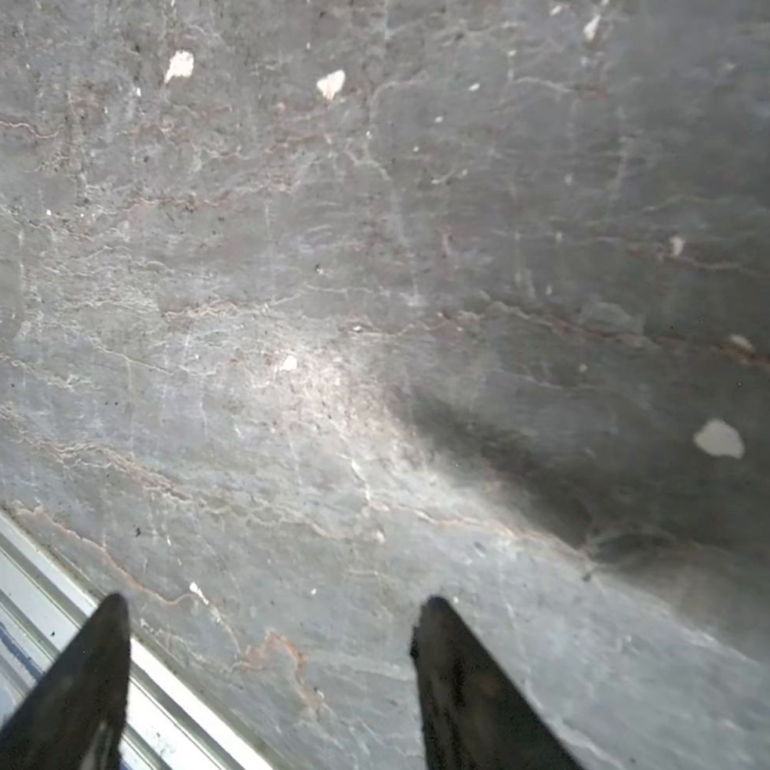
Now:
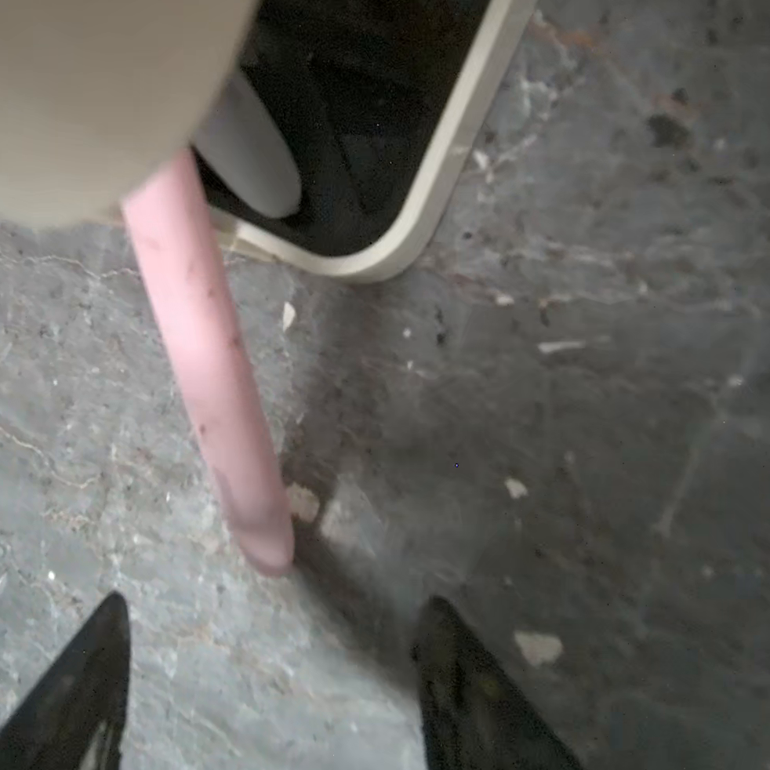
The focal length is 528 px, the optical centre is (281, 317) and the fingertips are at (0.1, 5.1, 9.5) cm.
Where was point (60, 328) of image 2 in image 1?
[24, 23]
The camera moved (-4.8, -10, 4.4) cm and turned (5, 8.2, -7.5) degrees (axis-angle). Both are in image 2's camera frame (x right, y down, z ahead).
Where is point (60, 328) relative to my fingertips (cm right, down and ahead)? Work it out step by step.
Match in image 1: (24, 23)
Lens distortion: small, but non-square pixels can throw off triangulation
Depth by eye ≈ 14.4 cm
Right of the camera = (x − centre x) × depth / focal length = (60 − 281) × 14.4 / 528 = -6.0 cm
Down from the camera = (y − centre y) × depth / focal length = (328 − 317) × 14.4 / 528 = 0.3 cm
From the fingertips = (right, down, depth) − fingertips = (-6.0, 0.3, 14.4) − (0.1, 5.1, 9.5) = (-6.1, -4.8, 4.9) cm
Between the fingers? no
